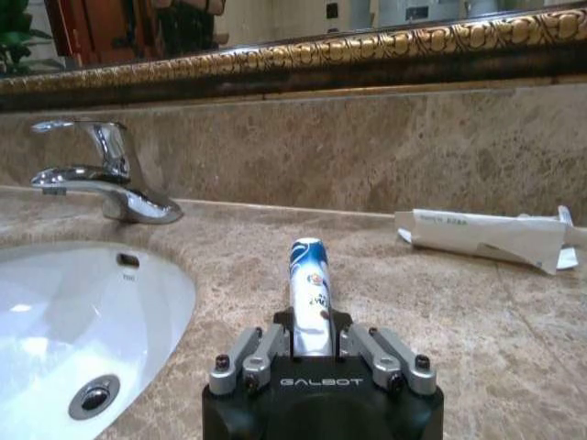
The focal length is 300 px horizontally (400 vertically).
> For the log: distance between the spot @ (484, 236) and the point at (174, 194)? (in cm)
46.9 cm
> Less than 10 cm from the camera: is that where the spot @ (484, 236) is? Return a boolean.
False
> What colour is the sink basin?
The sink basin is white.
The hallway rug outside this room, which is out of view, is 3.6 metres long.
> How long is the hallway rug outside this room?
The hallway rug is 3.6 metres long.
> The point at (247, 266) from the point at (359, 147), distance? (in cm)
19.3 cm
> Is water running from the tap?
No, no water is coming out of the tap.
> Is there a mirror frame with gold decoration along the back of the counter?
Yes, there is.
